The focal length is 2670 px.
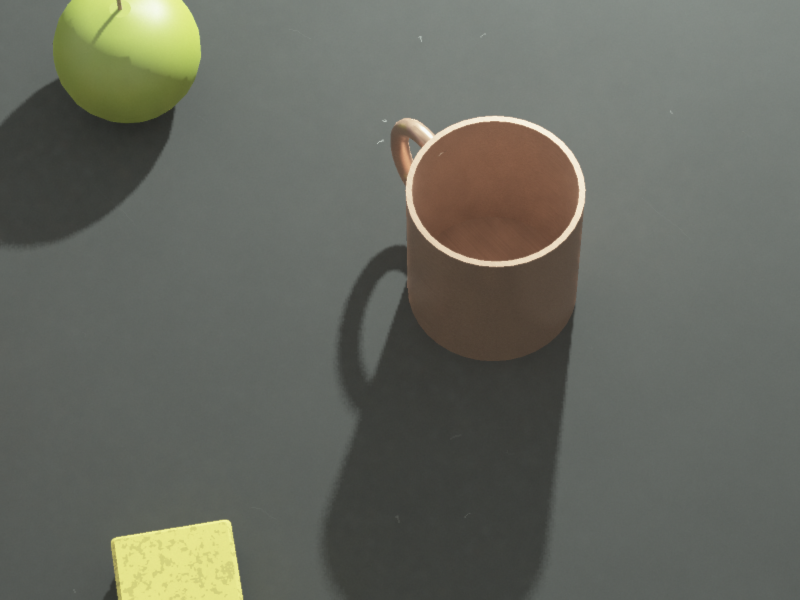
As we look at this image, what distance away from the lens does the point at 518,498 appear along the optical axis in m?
1.366

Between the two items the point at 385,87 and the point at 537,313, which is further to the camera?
the point at 385,87

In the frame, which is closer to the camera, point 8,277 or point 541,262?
point 541,262

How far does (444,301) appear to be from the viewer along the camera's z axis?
53.96 inches

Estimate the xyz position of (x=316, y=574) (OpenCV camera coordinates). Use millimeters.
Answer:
(-42, 139, 1346)

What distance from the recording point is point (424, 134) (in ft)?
4.527

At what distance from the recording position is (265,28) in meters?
1.520

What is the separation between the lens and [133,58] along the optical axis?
1430 millimetres

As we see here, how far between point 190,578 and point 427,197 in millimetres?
242

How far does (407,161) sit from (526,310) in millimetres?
114

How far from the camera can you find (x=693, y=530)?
4.447 ft

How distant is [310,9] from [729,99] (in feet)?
0.802

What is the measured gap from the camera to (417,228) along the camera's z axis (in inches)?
52.66

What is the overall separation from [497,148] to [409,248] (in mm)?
72

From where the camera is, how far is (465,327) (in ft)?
4.534

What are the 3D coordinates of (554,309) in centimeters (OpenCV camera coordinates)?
(8.0, 0.5, 138.6)
